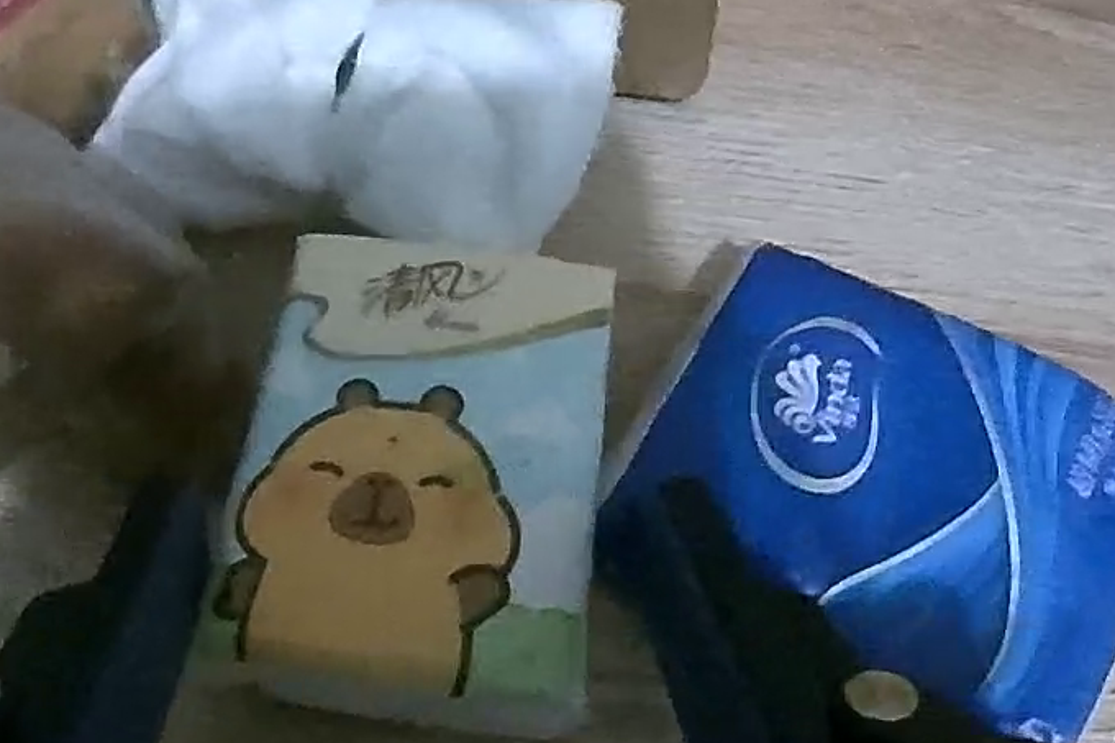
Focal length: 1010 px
Suppose the robot is aiming for the blue packet seen at (966, 504) but is positioned above the cartoon capybara seen at (382, 533) by mistake. To fix this, should it move left or right?
(A) right (B) left
A
When the blue packet seen at (966, 504) is pulled away from the cartoon capybara seen at (382, 533), which side of the blue packet seen at (966, 504) goes first, left or right?
(A) right (B) left
A
